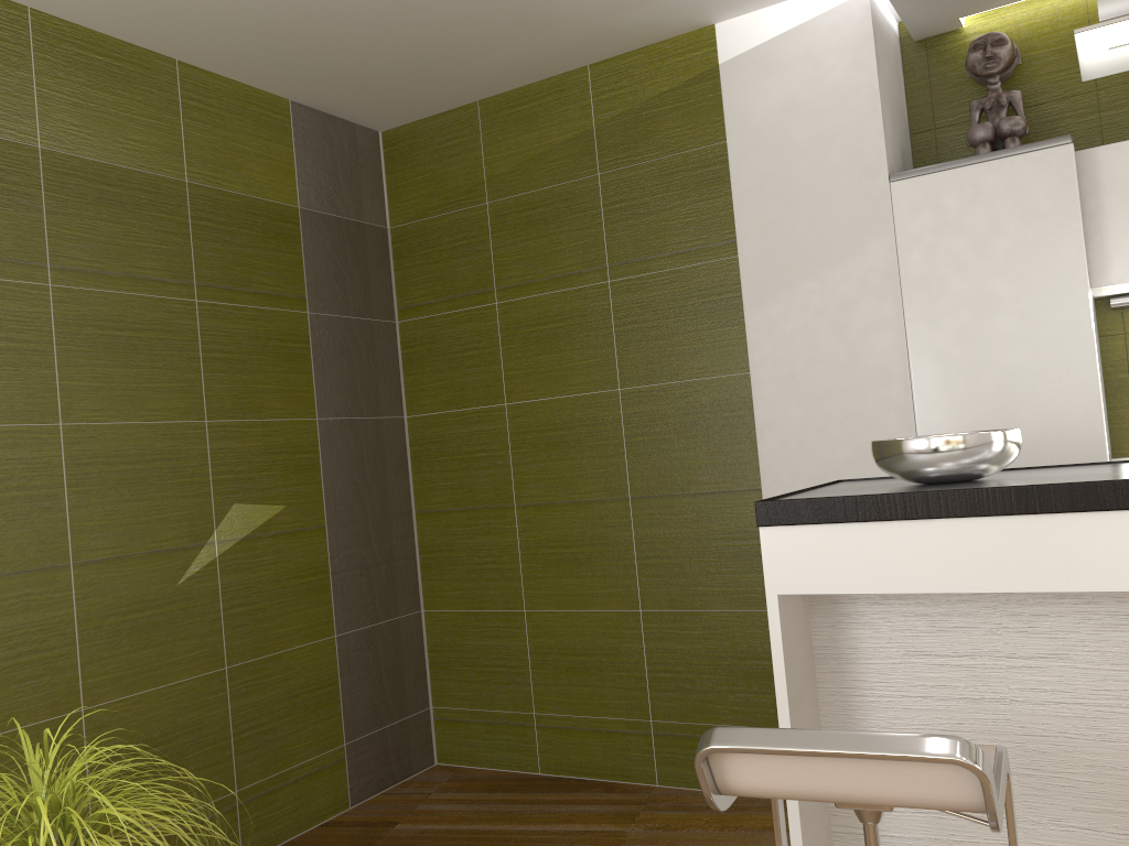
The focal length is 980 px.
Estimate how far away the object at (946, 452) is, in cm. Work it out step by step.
Endpoints: (876, 463), (1019, 451)
True span ≈ 31.9 cm
Apparent span = √((1019 - 876)² + (463 - 451)²) = 144 px
Depth = focal length · true span / apparent span = 980 · 31.9 / 144 = 217.1 cm
